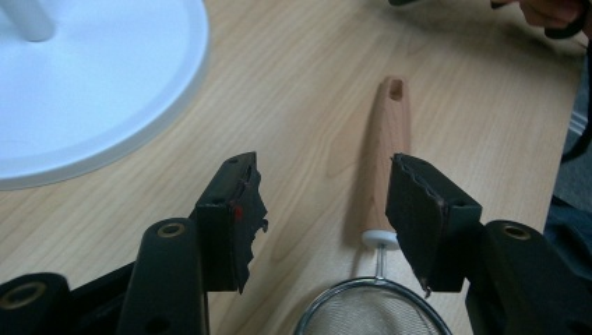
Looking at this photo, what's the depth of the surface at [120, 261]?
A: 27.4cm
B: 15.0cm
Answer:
B
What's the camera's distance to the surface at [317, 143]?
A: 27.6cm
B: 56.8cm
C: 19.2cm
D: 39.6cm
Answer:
C
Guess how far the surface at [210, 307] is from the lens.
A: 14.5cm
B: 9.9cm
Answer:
A
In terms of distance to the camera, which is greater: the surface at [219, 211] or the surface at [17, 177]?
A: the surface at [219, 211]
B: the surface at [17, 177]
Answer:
B
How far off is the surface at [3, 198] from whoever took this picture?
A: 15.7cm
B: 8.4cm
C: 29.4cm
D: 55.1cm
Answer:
A
